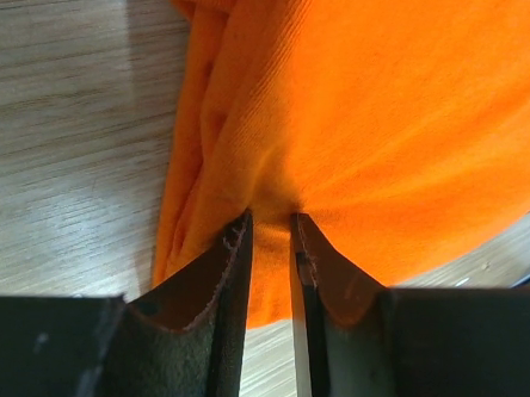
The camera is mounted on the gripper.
(1) Must the jaws be moved left so they line up with the orange cloth at (436, 50)? (Y/N)
Solution: N
(2) How far forward, along the gripper's axis, is the orange cloth at (436, 50) from the tips of the jaws?
Solution: approx. 1.3 in
